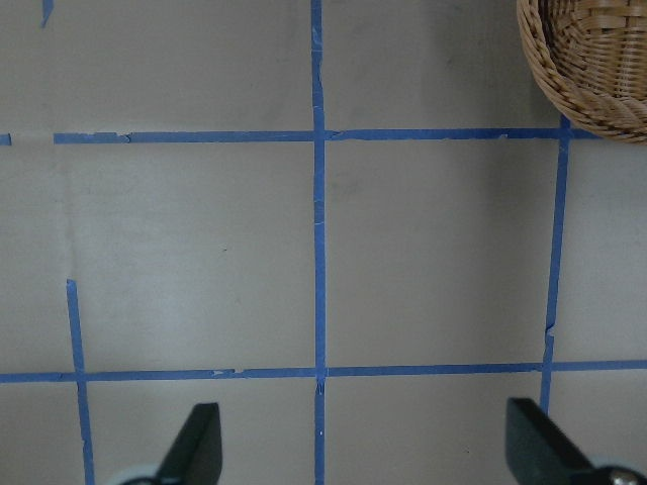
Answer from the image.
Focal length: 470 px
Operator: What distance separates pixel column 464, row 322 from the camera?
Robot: 47.9 centimeters.
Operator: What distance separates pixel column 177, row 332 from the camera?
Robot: 47.3 centimeters.
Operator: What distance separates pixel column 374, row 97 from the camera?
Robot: 43.9 centimeters.
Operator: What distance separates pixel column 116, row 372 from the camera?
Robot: 47.8 centimeters.
